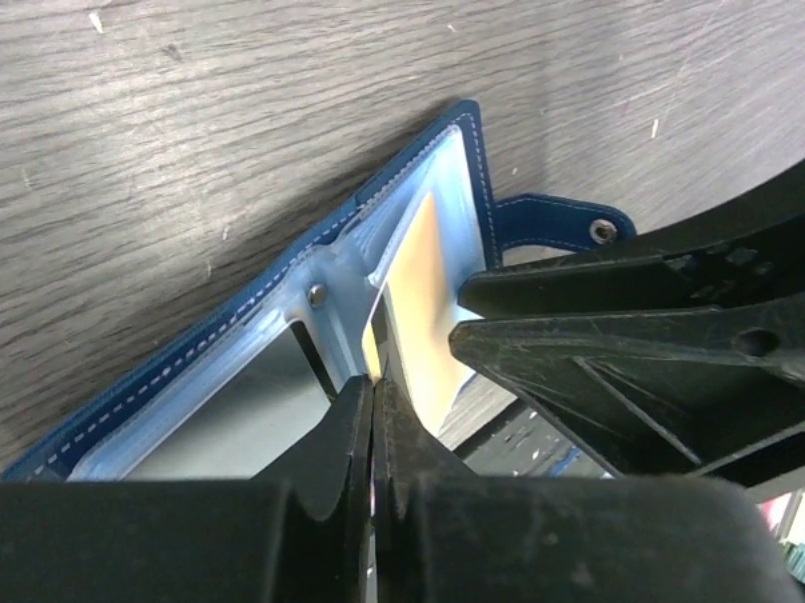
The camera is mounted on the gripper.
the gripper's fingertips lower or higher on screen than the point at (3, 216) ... lower
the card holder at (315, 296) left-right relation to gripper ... left
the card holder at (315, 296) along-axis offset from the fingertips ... 0.02 m
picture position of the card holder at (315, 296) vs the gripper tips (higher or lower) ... higher
